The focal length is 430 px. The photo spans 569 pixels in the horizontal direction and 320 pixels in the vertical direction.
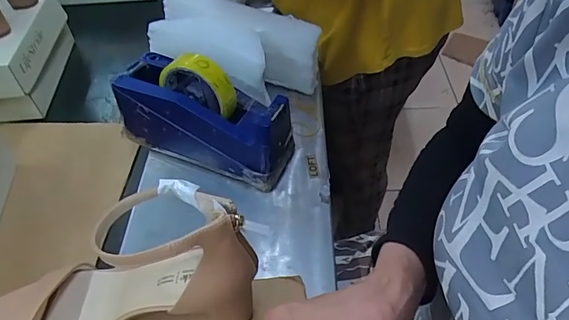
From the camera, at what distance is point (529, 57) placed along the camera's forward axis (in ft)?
0.705

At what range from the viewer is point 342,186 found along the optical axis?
3.195 feet

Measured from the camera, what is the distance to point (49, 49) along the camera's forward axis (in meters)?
0.666

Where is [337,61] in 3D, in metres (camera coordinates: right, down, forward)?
(0.086, -0.159, 0.684)

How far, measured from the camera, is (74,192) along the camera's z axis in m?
0.566

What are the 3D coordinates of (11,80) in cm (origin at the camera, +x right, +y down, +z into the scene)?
(-35.9, -10.5, 58.5)

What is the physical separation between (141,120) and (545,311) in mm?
446

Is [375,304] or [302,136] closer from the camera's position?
[375,304]

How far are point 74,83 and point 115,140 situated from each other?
9.10 inches

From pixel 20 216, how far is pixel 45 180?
52 millimetres

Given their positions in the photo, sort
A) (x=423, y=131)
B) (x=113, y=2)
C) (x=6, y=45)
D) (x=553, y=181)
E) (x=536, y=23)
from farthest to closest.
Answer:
1. (x=423, y=131)
2. (x=113, y=2)
3. (x=6, y=45)
4. (x=536, y=23)
5. (x=553, y=181)

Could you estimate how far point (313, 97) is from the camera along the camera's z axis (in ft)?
2.042

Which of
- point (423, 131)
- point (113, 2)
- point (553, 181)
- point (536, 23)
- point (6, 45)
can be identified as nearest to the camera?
point (553, 181)

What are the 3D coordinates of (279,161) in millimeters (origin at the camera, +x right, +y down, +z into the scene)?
(-6, 1, 509)

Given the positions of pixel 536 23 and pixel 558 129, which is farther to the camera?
pixel 536 23

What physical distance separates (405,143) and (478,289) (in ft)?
4.748

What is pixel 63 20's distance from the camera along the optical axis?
28.70 inches

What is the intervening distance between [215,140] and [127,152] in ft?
0.481

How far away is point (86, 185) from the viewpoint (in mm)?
565

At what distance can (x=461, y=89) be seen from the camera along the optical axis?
196.0 centimetres

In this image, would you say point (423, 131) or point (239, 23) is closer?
point (239, 23)

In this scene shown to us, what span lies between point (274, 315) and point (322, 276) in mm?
190

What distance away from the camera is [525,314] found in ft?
0.665
